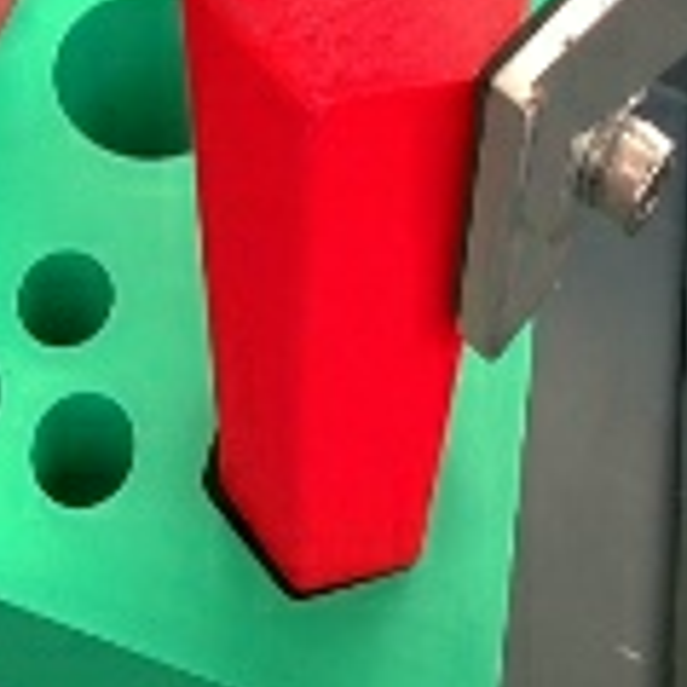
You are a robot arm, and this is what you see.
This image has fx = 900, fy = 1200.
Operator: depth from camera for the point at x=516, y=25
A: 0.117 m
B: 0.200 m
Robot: A
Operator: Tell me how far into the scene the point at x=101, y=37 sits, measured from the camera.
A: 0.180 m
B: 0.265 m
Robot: B
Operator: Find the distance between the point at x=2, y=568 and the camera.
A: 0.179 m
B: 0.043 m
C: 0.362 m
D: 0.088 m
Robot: A
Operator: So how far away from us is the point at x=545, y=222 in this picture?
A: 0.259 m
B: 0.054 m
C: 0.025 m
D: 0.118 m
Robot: D
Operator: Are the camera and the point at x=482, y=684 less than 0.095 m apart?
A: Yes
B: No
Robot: B
